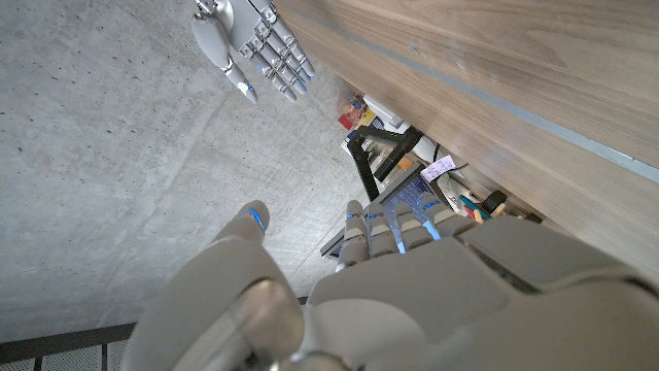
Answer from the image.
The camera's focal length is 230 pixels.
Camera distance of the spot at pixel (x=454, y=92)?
31.1 cm.

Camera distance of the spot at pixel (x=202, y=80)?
75.1 cm.

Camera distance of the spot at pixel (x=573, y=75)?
17.1 cm.

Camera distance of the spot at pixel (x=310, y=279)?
220.7 cm.

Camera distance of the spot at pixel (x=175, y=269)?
118.1 cm.

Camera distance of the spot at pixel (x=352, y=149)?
84.6 cm.

